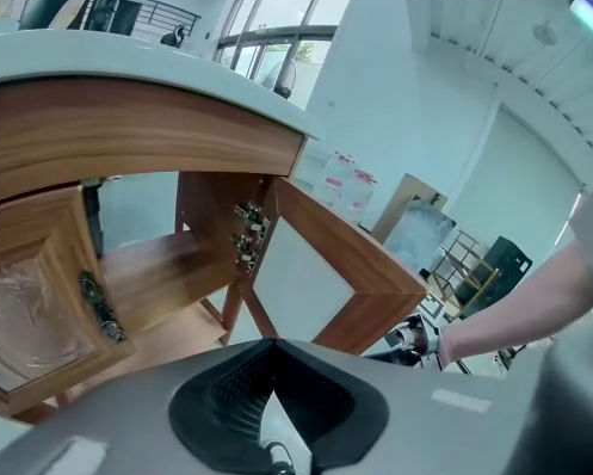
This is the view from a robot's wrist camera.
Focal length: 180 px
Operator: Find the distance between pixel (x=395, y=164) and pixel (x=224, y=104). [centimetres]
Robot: 255
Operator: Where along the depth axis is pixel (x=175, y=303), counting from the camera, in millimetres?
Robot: 291
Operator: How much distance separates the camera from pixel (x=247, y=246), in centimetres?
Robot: 36
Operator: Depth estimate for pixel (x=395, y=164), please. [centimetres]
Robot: 216
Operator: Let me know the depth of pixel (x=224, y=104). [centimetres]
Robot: 14
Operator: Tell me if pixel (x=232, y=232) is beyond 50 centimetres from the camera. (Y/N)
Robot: N
